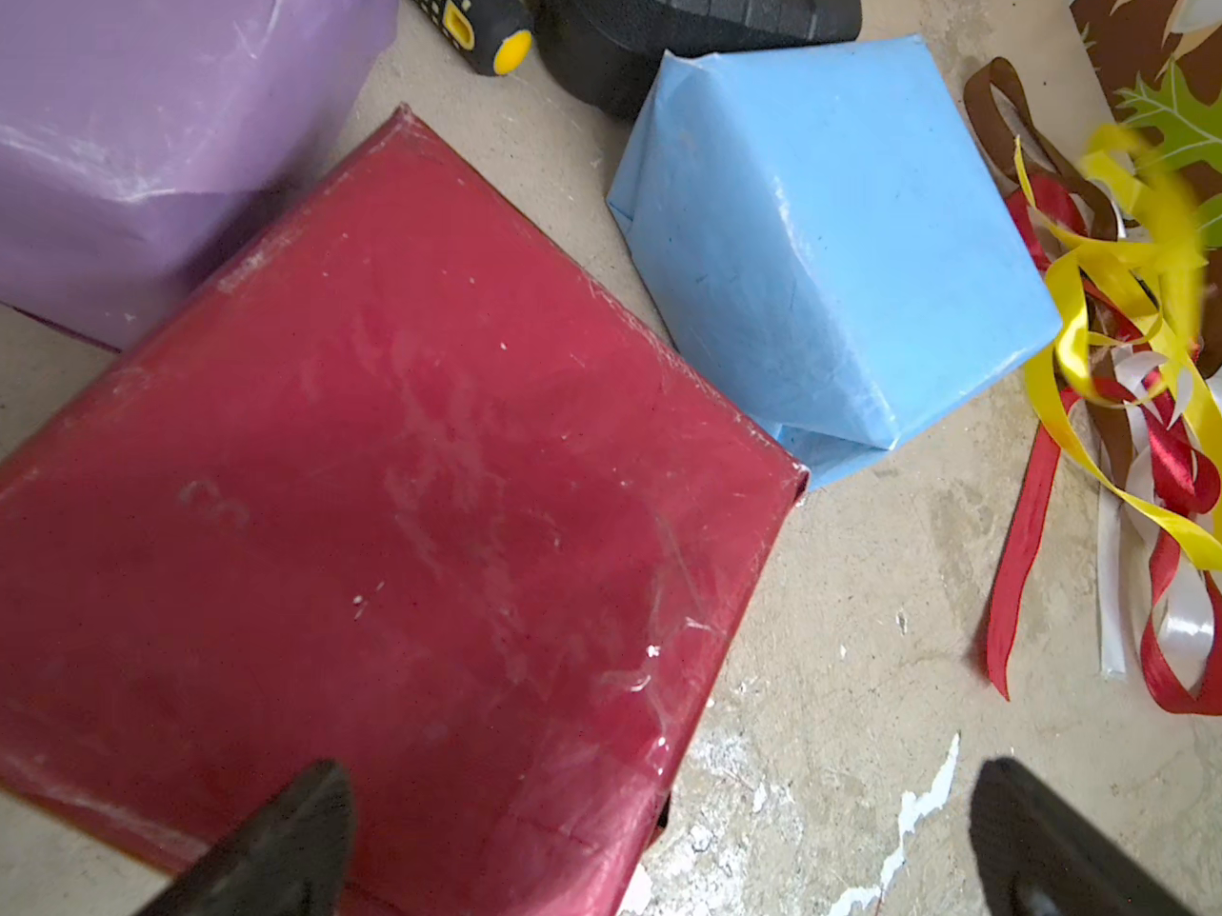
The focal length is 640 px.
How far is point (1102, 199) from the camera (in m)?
0.422
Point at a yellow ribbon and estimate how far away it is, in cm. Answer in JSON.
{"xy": [1149, 278], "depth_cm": 41.0}
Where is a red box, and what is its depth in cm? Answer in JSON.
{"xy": [393, 524], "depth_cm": 12.5}
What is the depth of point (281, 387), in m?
0.121
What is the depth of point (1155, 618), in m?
0.358
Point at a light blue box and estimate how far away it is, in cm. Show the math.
Location: (831, 262)
Endpoints: (728, 54), (921, 431)
Apparent span = sqrt((921 - 728)**2 + (431 - 54)**2) = 424 px
Real span ~ 12.8 cm
Distance from the camera = focal length * real span / apparent span = 640 * 12.8 / 424 = 19.3 cm
